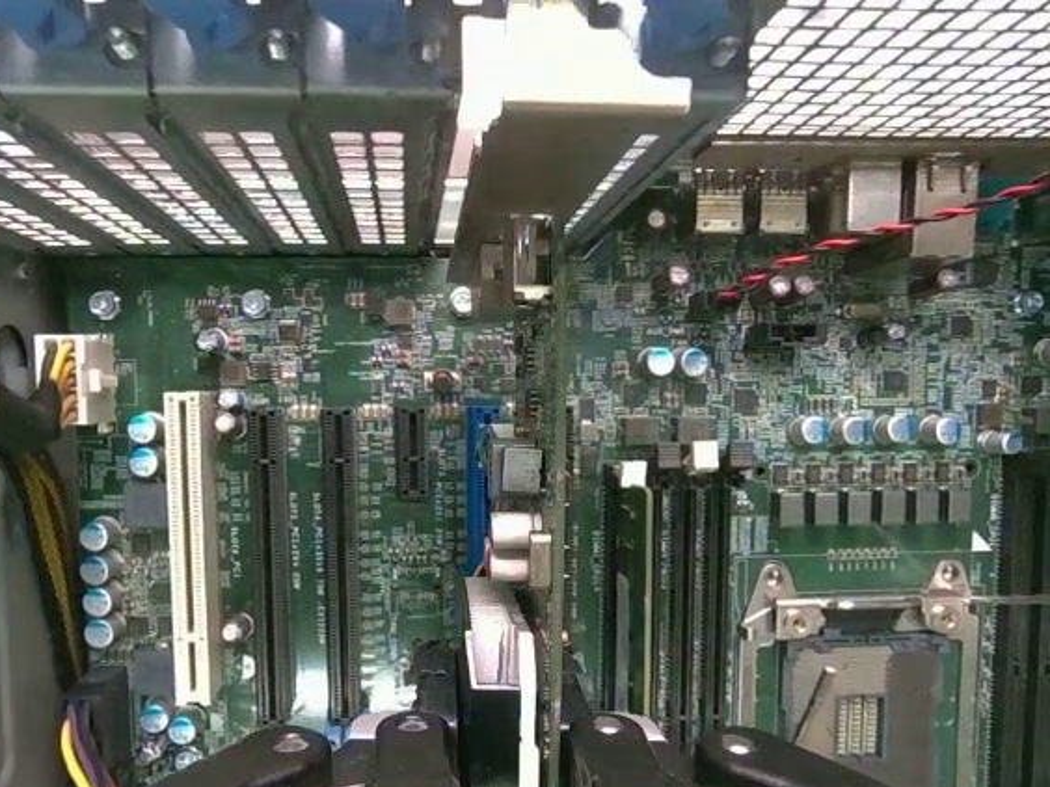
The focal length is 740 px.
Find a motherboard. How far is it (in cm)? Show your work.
Location: (779, 540)
Endpoints: (80, 502), (1000, 517)
Apparent size = √((1000 − 80)² + (517 − 502)²) = 920 px
Actual size ≈ 27.5 cm
Depth = focal length × actual size / apparent size = 740 × 27.5 / 920 = 22.1 cm
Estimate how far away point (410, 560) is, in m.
0.213
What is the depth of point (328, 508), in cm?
20.8
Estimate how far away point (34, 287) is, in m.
0.197
